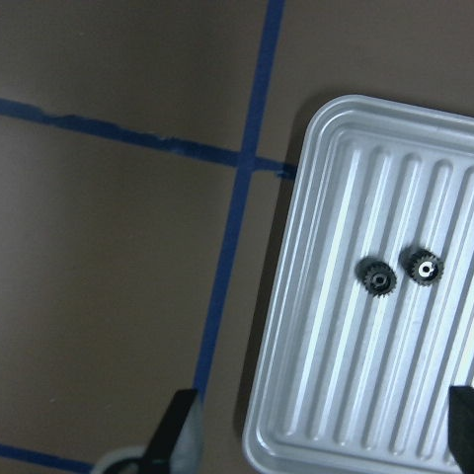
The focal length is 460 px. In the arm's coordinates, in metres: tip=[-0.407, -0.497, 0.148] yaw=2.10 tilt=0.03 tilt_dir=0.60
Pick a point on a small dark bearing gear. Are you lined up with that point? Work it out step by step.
Small dark bearing gear: pixel (377, 276)
Spot straight below the gripper: (307, 297)
Gap right in the picture: about 0.044 m
Gap up in the picture: about 0.015 m
Picture right, in the arm's axes = (cos(yaw), sin(yaw)) = (cos(2.10), sin(2.10)) = (-0.505, 0.863)
Picture up, in the arm's axes = (-sin(yaw), cos(yaw)) = (-0.863, -0.505)
Move = gap right * picture right + gap up * picture up = 0.044 * (-0.505, 0.863) + 0.015 * (-0.863, -0.505) = (-0.035, 0.030) m
Goal = tip + move = (-0.407, -0.497) + (-0.035, 0.030) = (-0.442, -0.467) m
Length of the move = sqrt((-0.035)^2 + 0.030^2) = 0.046 m
Lined up (within 0.02 m)? 0.046 >= 0.02, so no
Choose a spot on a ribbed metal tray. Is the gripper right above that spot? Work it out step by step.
Ribbed metal tray: pixel (357, 367)
Spot straight below the gripper: (307, 297)
Gap right in the picture: about 0.034 m
Gap up in the picture: about -0.051 m
Picture right, in the arm's axes = (cos(yaw), sin(yaw)) = (cos(2.10), sin(2.10)) = (-0.505, 0.863)
Picture up, in the arm's axes = (-sin(yaw), cos(yaw)) = (-0.863, -0.505)
Move = gap right * picture right + gap up * picture up = 0.034 * (-0.505, 0.863) + (-0.051) * (-0.863, -0.505) = (0.027, 0.055) m
Goal = tip + move = (-0.407, -0.497) + (0.027, 0.055) = (-0.380, -0.442) m
Length of the move = sqrt(0.027^2 + 0.055^2) = 0.061 m
Lined up (within 0.02 m)? 0.061 >= 0.02, so no
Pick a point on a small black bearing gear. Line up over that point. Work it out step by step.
Small black bearing gear: pixel (426, 269)
Spot straight below the gripper: (307, 297)
Gap right in the picture: about 0.077 m
Gap up in the picture: about 0.017 m
Picture right, in the arm's axes = (cos(yaw), sin(yaw)) = (cos(2.10), sin(2.10)) = (-0.505, 0.863)
Picture up, in the arm's axes = (-sin(yaw), cos(yaw)) = (-0.863, -0.505)
Move = gap right * picture right + gap up * picture up = 0.077 * (-0.505, 0.863) + 0.017 * (-0.863, -0.505) = (-0.054, 0.058) m
Goal = tip + move = (-0.407, -0.497) + (-0.054, 0.058) = (-0.461, -0.439) m
Length of the move = sqrt((-0.054)^2 + 0.058^2) = 0.079 m
Lined up already (within 0.02 m)? 0.079 >= 0.02, so no
